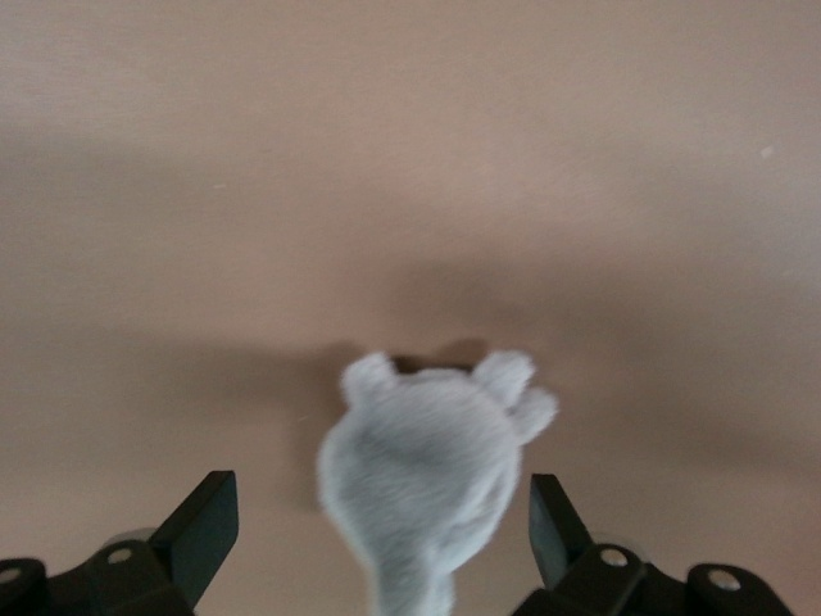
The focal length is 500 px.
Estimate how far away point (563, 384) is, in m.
0.26
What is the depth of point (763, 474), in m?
0.30
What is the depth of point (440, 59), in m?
0.21
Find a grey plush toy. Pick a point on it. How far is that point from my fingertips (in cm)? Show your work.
Where the fingertips would meet: pixel (383, 501), depth ≈ 16.4 cm
Grey plush toy: pixel (420, 461), depth ≈ 19.8 cm
Ahead = object depth - fingertip depth = 19.8 - 16.4 = 3.4 cm
Right of the fingertips ≈ 1.3 cm
Down from the fingertips ≈ -0.4 cm
Distance = sqrt(ahead^2 + right^2 + down^2) = sqrt(3.4^2 + 1.3^2 + (-0.4)^2) = 3.7 cm
